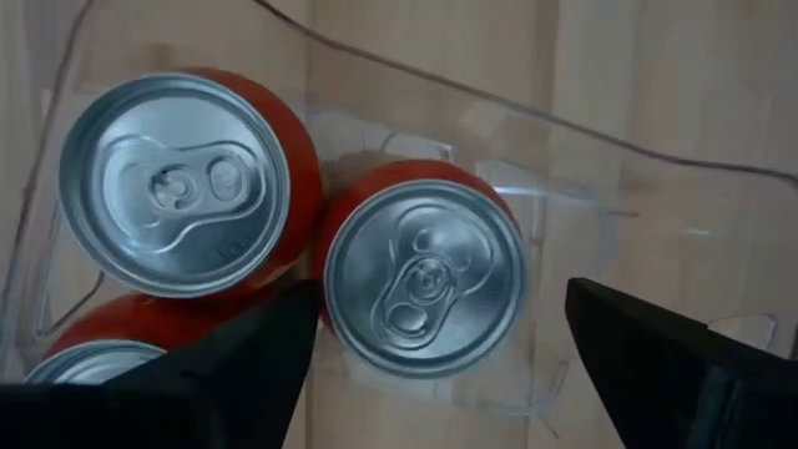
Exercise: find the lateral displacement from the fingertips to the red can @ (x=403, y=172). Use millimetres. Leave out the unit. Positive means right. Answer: -10
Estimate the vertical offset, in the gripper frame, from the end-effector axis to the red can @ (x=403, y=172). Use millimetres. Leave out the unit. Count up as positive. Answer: 30
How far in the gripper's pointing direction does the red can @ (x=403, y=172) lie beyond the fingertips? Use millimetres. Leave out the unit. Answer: 20
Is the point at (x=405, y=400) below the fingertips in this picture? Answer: yes
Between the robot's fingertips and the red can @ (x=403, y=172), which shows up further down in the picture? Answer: the robot's fingertips
